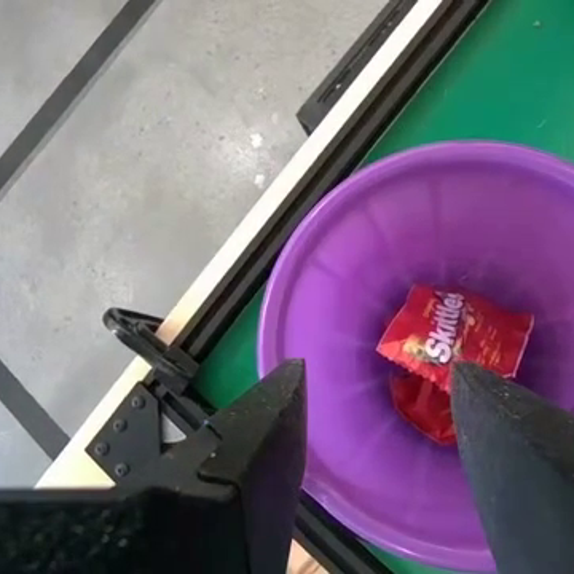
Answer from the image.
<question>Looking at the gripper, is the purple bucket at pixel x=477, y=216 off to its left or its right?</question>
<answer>Right</answer>
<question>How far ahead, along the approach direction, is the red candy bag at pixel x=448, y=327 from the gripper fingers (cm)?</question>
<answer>16.5 cm</answer>
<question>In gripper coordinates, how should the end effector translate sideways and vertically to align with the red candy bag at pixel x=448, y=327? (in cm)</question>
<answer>5.2 cm right; 6.0 cm down</answer>
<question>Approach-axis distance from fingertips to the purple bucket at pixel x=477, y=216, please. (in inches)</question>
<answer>6.0 in</answer>
